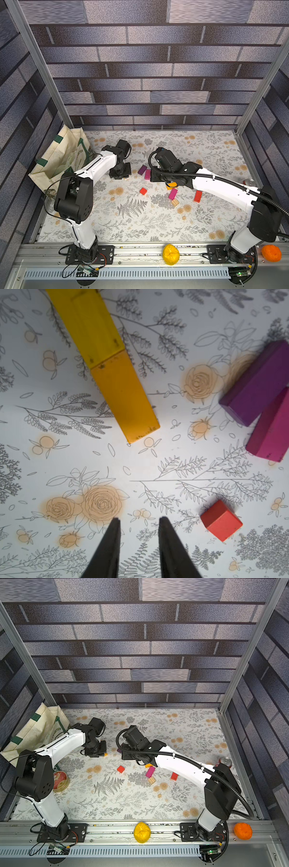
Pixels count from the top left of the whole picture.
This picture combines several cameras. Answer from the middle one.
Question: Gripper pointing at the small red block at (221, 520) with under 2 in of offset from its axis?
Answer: no

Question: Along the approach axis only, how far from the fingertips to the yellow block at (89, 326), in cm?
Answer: 6.1 cm

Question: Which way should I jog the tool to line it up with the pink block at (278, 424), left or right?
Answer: right

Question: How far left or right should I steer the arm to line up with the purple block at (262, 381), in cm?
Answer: right: 9.7 cm

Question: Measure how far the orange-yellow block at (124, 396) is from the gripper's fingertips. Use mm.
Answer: 81 mm

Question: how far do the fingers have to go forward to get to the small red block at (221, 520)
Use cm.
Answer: 4.9 cm

